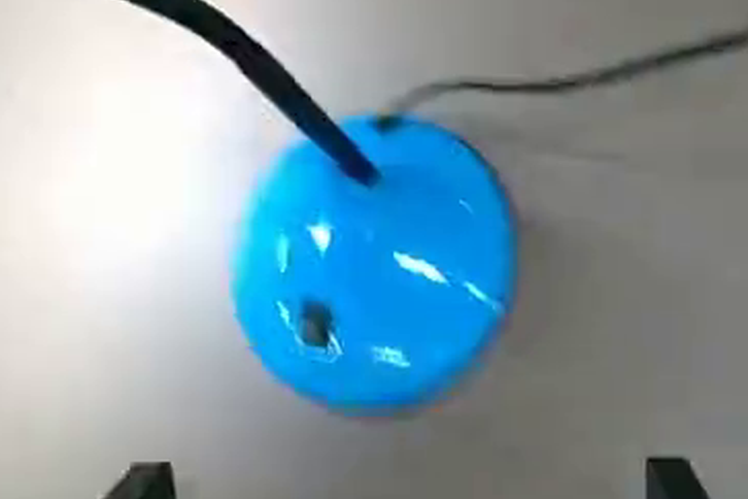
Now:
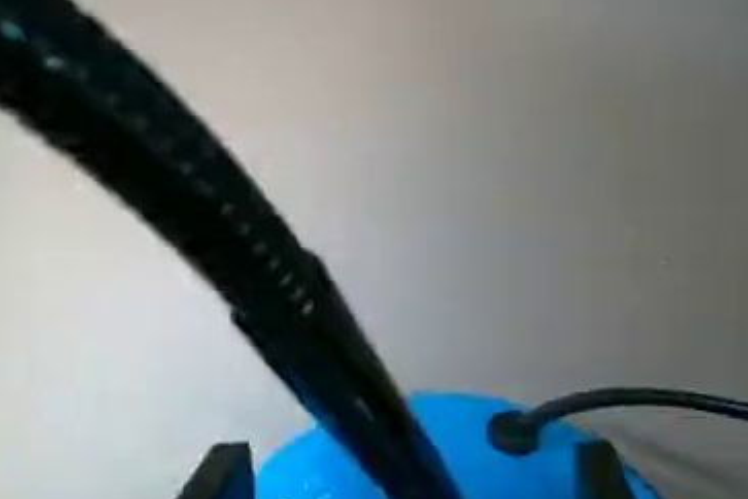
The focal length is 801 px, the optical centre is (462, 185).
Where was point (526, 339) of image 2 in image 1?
[392, 78]
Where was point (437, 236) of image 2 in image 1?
[334, 31]
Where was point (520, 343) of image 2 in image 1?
[389, 81]
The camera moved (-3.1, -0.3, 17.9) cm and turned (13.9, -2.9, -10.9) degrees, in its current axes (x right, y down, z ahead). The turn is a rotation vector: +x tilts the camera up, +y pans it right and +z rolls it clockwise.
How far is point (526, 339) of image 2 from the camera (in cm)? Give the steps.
Same point in image 1: (392, 78)
Lens distortion: small
Without the rotation = (392, 78) rotated by (-13.9, 2.9, 10.9) degrees = (436, 265)
Shift in x = 436 - 526 = -90 px
Pixels from centre = 436 - 462 = -26 px
Depth = (focal length * move right - pixels from centre * move ahead) / shift = (801 * (-3.1) - (-26) * 17.9) / (-90) = (-2483.1 - (-465.4)) / (-90) = -2017.7 / (-90) = 22.4 cm
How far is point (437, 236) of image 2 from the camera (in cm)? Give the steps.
Same point in image 1: (334, 31)
Lens distortion: small
Without the rotation = (334, 31) rotated by (-13.9, 2.9, 10.9) degrees = (390, 209)
Shift in x = 390 - 437 = -47 px
Pixels from centre = 390 - 462 = -72 px
Depth = (focal length * move right - pixels from centre * move ahead) / shift = (801 * (-3.1) - (-72) * 17.9) / (-47) = (-2483.1 - (-1288.8)) / (-47) = -1194.3 / (-47) = 25.4 cm
